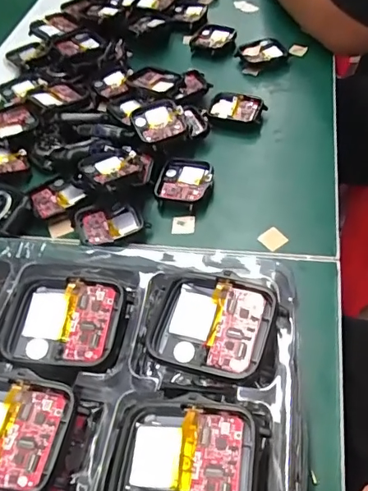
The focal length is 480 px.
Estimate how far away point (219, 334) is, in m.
0.168
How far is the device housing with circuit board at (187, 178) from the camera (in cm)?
34.7
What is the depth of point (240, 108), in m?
0.399
